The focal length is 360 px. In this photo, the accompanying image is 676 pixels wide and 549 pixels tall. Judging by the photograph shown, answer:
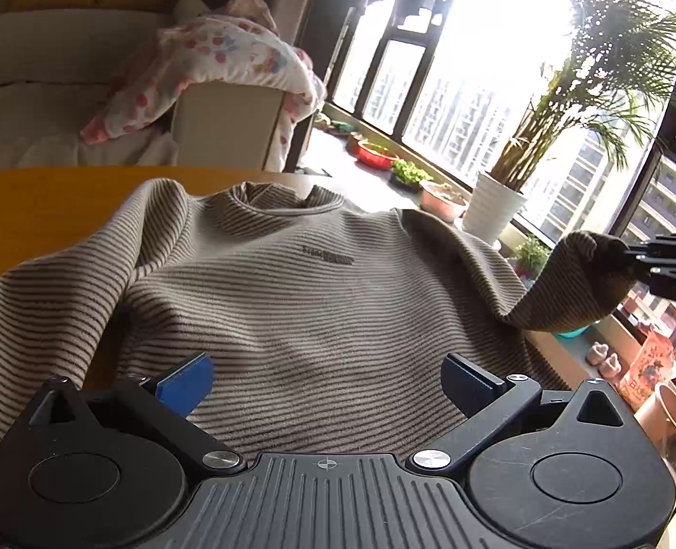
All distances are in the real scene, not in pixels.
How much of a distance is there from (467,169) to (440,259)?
245.1 centimetres

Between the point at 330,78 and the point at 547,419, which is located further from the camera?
the point at 330,78

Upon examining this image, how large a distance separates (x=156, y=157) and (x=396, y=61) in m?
2.961

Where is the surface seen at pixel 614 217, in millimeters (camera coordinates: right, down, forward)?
(1559, -311, 1558)

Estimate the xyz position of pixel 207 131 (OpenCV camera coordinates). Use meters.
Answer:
(-0.272, -0.299, 0.675)

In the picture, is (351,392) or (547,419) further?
(351,392)

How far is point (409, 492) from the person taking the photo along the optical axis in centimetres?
5.3

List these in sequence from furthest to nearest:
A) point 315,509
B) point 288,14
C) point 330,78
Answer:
point 330,78 → point 288,14 → point 315,509

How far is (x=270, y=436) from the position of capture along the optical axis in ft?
0.478

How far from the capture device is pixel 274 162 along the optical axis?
84.2 cm

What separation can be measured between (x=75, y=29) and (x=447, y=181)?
7.992 ft

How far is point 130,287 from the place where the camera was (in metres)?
0.169

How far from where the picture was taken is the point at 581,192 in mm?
1714

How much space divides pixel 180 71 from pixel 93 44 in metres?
0.747

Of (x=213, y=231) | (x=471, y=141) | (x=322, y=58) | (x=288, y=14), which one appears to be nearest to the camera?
(x=213, y=231)

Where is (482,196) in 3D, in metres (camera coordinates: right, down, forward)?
(0.793, -0.425, 1.822)

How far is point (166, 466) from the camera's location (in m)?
0.055

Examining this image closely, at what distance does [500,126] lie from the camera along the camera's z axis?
218.0cm

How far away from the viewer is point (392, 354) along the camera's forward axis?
220 millimetres

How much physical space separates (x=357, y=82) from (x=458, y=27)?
138.1 centimetres

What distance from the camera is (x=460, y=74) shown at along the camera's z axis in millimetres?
2337

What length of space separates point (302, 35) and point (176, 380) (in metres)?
1.220

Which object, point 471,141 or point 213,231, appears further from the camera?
point 471,141
